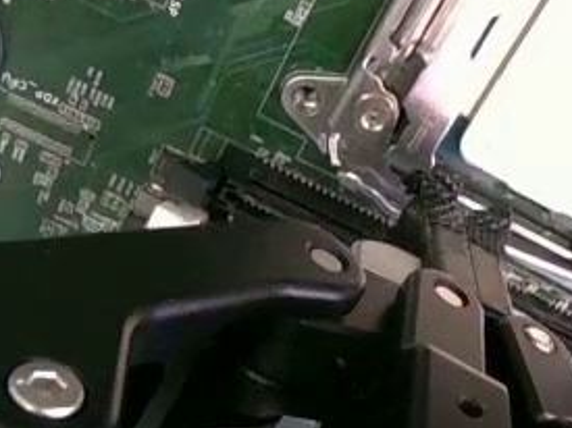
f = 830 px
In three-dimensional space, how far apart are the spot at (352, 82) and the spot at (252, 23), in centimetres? roughly 2.1 cm
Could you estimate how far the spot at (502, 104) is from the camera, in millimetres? roughly 150 mm
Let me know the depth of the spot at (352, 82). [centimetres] roughly 15.6 cm
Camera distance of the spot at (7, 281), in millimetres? roughly 84 mm
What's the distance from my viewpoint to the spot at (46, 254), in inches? roughly 3.6 in
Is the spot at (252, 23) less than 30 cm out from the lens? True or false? true
